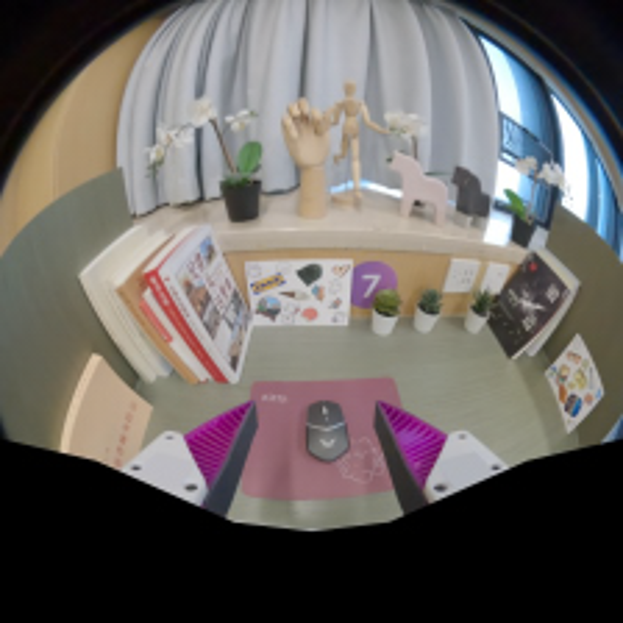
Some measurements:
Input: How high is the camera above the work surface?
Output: The lens's height over the work surface is 37.7 centimeters.
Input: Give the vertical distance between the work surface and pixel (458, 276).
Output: Relative to the work surface, the height of pixel (458, 276) is 12.3 centimeters.
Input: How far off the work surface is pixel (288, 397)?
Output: Measured up from the work surface, pixel (288, 397) is at 0.0 centimeters.
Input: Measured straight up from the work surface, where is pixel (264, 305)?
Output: Relative to the work surface, the height of pixel (264, 305) is 5.3 centimeters.
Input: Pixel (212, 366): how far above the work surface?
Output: Pixel (212, 366) is 5.5 centimeters above the work surface.
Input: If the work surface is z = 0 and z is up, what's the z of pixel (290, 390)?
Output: Pixel (290, 390) is 0.0 centimeters above the work surface.
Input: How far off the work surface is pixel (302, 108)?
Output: Pixel (302, 108) is 44.9 centimeters above the work surface.
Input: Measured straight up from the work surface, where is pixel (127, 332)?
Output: Relative to the work surface, the height of pixel (127, 332) is 13.3 centimeters.
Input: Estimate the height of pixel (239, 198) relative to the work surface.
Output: Measured up from the work surface, pixel (239, 198) is at 27.0 centimeters.
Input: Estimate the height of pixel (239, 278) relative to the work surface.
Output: Pixel (239, 278) is 11.4 centimeters above the work surface.
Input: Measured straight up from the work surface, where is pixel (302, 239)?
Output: Relative to the work surface, the height of pixel (302, 239) is 19.4 centimeters.
